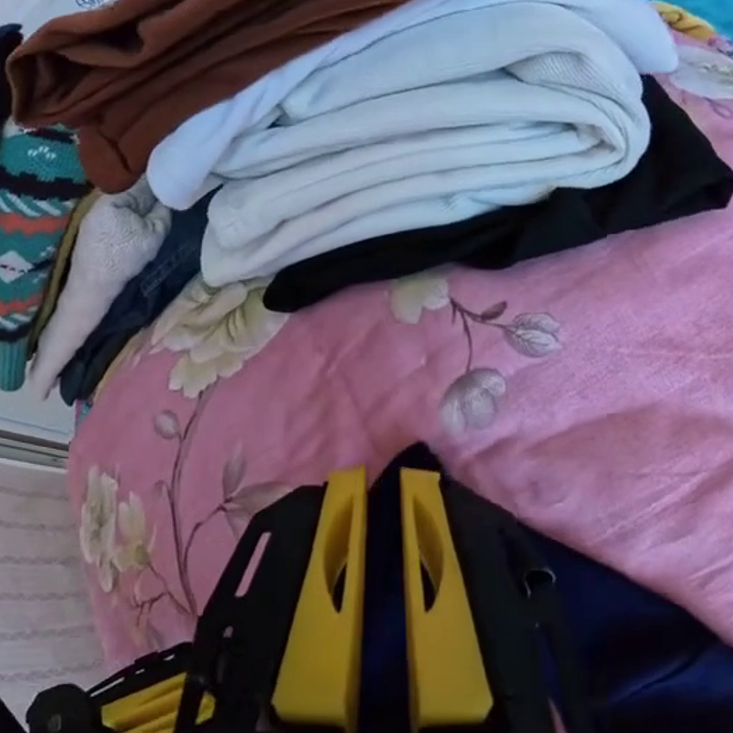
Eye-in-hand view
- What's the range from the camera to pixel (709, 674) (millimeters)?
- Close to 97 mm.
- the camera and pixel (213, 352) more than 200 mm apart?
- Yes.
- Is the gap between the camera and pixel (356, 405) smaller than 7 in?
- No.
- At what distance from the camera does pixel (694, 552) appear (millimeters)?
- About 127 mm.
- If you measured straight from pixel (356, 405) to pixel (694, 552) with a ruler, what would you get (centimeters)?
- Looks like 20.5 cm.
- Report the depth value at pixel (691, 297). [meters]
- Maybe 0.167 m.
